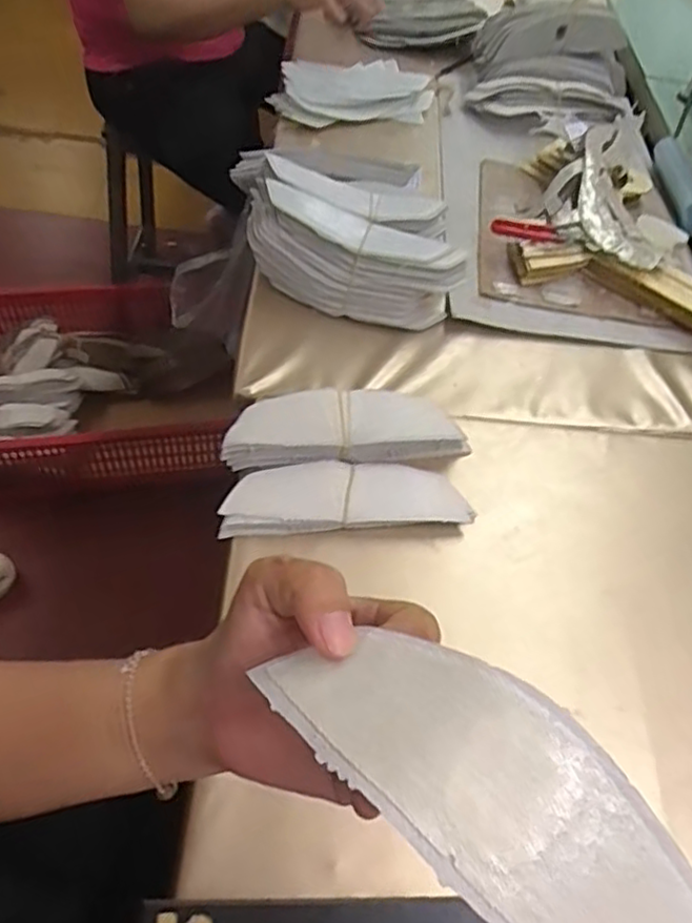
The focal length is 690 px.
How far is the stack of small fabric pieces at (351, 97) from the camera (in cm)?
96.3
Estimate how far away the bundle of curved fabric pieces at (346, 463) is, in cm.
58.6
